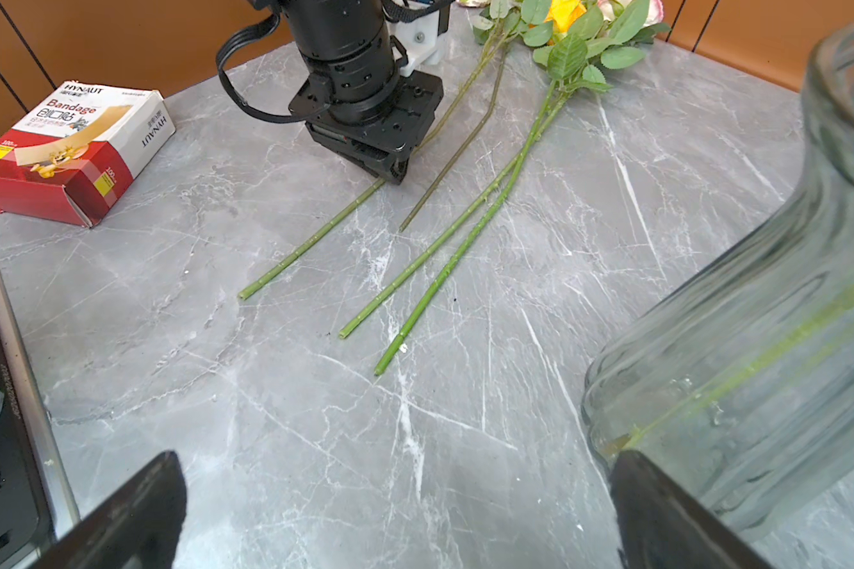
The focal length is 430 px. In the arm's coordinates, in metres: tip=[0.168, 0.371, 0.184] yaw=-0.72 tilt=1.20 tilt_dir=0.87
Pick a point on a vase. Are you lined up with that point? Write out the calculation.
Vase: pixel (795, 320)
Spot straight below the gripper: (409, 567)
Offset right in the picture ≈ 0.127 m
Offset up in the picture ≈ 0.043 m
Picture right, in the arm's axes = (cos(yaw), sin(yaw)) = (cos(-0.72), sin(-0.72)) = (0.752, -0.659)
Picture up, in the arm's axes = (-sin(yaw), cos(yaw)) = (0.659, 0.752)
Move = offset right × picture right + offset up × picture up = 0.127 × (0.752, -0.659) + 0.043 × (0.659, 0.752) = (0.124, -0.051) m
Target = tip + move = (0.168, 0.371) + (0.124, -0.051) = (0.292, 0.320) m
Distance to move = √(0.124² + (-0.051)²) = 0.134 m
Lined up (within 0.02 m)? 0.134 ≥ 0.02, so no
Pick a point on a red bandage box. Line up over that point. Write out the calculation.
Red bandage box: pixel (70, 154)
Spot straight below the gripper: (409, 567)
Offset right in the picture ≈ -0.283 m
Offset up in the picture ≈ 0.268 m
Picture right, in the arm's axes = (cos(yaw), sin(yaw)) = (cos(-0.72), sin(-0.72)) = (0.752, -0.659)
Picture up, in the arm's axes = (-sin(yaw), cos(yaw)) = (0.659, 0.752)
Move = offset right × picture right + offset up × picture up = -0.283 × (0.752, -0.659) + 0.268 × (0.659, 0.752) = (-0.036, 0.388) m
Target = tip + move = (0.168, 0.371) + (-0.036, 0.388) = (0.132, 0.759) m
Distance to move = √((-0.036)² + 0.388²) = 0.390 m
Lined up to begin with (within 0.02 m)? 0.390 ≥ 0.02, so no
